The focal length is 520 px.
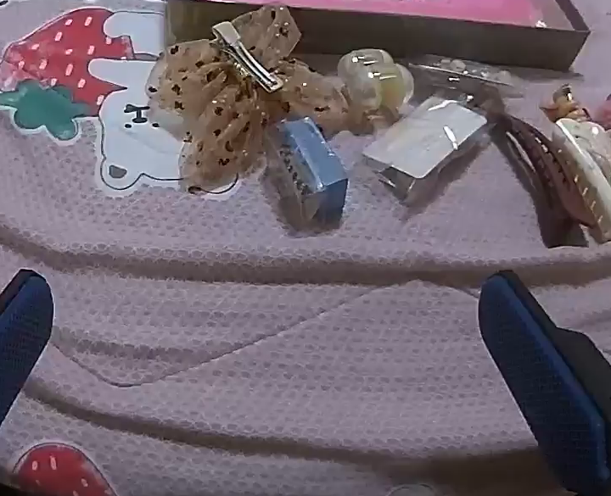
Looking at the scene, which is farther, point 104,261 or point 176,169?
point 176,169

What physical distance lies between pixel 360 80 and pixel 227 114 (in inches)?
3.02

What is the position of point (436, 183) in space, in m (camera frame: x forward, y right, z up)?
(0.273, 0.070, 0.033)

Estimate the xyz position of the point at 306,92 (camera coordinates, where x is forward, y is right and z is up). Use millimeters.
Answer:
(264, 1, 81)

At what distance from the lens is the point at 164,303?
0.219m

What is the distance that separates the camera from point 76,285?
0.704 feet

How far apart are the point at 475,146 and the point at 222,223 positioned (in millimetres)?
154

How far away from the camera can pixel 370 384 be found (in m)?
0.220

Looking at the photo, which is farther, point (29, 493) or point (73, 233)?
point (73, 233)

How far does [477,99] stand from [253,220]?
0.158 meters

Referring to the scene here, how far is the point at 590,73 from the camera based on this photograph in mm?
349

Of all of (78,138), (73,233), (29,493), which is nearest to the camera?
(29,493)

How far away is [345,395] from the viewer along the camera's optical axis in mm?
216

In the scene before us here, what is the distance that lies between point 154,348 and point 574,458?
17.1 cm

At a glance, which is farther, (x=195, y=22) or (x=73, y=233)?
(x=195, y=22)

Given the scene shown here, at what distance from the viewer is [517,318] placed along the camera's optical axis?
101 millimetres

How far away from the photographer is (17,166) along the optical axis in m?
0.233

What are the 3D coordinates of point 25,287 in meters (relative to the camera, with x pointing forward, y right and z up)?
(0.097, -0.057, -0.010)

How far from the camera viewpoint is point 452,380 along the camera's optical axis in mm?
227

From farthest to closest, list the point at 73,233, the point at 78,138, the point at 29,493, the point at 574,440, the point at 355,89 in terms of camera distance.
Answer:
1. the point at 355,89
2. the point at 78,138
3. the point at 73,233
4. the point at 29,493
5. the point at 574,440

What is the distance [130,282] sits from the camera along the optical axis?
22.0 centimetres

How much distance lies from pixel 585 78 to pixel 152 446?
0.374 m

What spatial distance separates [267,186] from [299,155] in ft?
0.085
